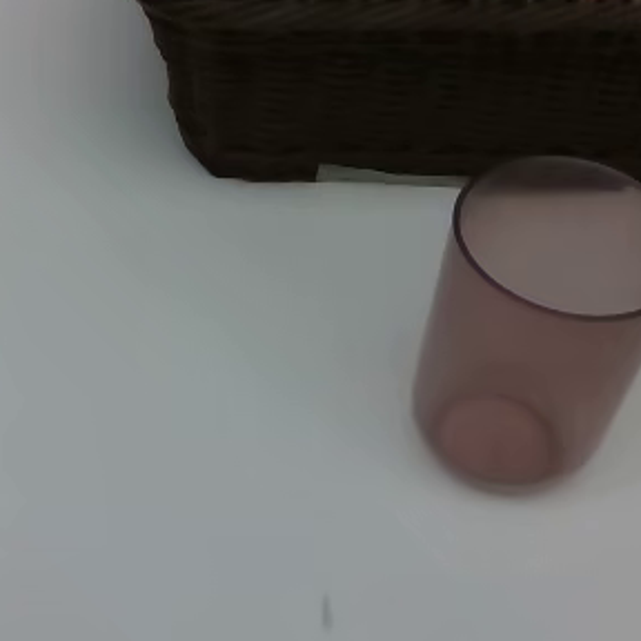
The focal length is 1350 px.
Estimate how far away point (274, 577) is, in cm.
42.1
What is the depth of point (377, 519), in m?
0.437
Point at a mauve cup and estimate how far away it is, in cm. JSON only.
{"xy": [548, 326], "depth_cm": 37.8}
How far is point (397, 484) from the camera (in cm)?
44.7
